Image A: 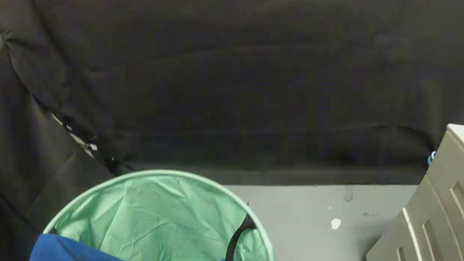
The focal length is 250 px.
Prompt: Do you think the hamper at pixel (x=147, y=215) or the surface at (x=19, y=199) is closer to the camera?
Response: hamper at pixel (x=147, y=215)

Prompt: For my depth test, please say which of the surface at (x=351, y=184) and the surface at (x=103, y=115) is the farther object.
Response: surface at (x=351, y=184)

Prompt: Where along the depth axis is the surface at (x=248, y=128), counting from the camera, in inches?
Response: 36.8

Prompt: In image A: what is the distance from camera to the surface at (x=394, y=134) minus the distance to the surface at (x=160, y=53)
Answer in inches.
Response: 8.0

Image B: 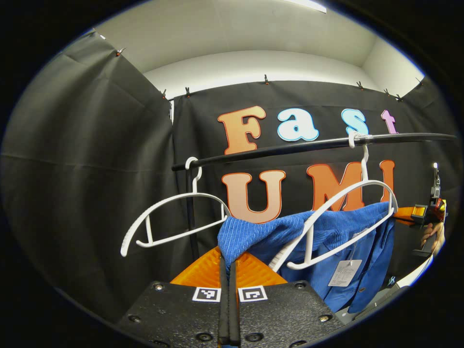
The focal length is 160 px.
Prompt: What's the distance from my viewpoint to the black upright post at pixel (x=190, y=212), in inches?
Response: 12.9

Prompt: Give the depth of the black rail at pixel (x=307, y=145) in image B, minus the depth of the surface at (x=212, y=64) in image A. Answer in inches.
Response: -20.9

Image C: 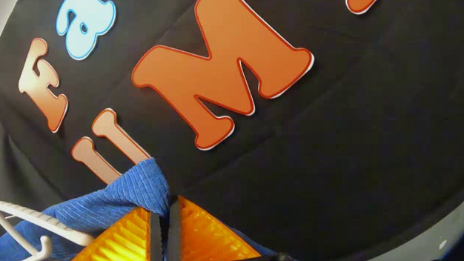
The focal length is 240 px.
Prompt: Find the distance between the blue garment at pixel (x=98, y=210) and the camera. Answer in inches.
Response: 5.1

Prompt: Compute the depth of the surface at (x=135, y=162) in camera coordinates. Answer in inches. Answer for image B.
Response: 22.1

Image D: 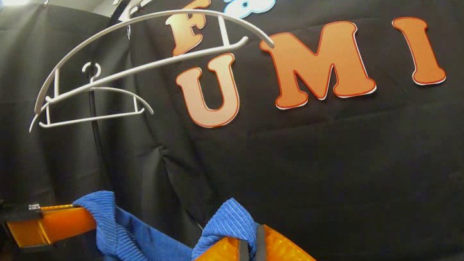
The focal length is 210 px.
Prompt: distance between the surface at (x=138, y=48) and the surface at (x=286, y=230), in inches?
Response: 49.5

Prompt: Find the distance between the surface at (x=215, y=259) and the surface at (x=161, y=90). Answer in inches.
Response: 38.2

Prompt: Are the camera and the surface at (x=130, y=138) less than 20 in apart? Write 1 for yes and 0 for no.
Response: 0

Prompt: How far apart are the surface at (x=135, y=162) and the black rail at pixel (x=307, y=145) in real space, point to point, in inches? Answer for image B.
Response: 24.5

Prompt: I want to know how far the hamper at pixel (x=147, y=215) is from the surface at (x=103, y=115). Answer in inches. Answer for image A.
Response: 23.8

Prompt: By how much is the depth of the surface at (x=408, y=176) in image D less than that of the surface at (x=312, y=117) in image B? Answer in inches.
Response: 5.9

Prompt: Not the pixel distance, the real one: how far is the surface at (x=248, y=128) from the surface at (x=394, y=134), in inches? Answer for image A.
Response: 26.6

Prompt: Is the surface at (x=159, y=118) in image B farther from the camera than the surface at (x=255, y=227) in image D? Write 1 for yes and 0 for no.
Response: 1

